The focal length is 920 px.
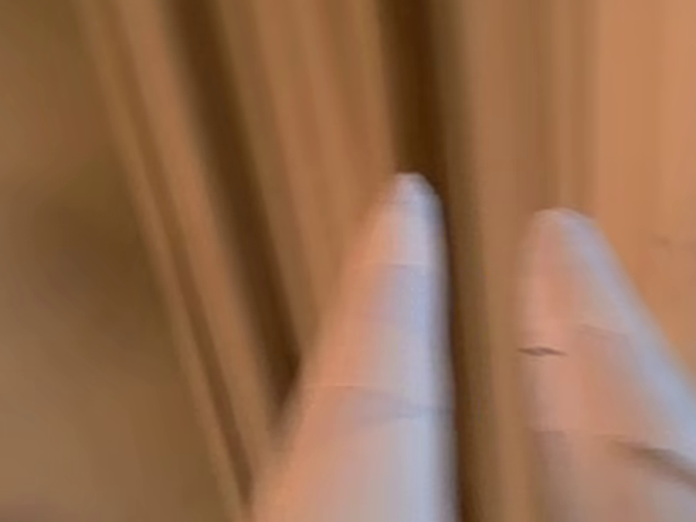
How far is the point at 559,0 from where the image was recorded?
18.47 inches

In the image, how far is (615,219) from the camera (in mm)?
482

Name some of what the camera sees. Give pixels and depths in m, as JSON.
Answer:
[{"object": "curtains", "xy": [668, 152], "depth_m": 0.444}]

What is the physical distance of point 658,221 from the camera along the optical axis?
463 mm

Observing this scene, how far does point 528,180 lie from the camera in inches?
21.93

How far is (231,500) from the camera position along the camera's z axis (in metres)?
1.18
